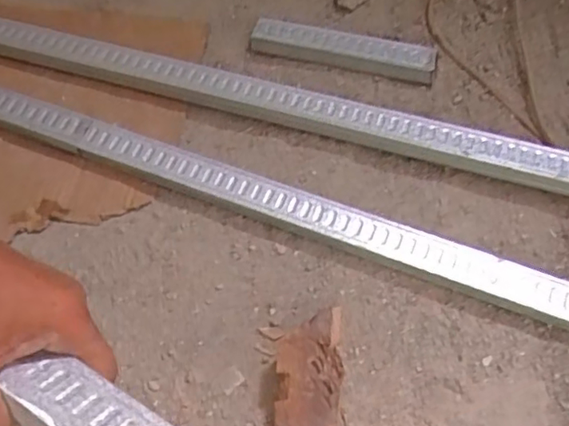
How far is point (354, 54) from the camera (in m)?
0.61
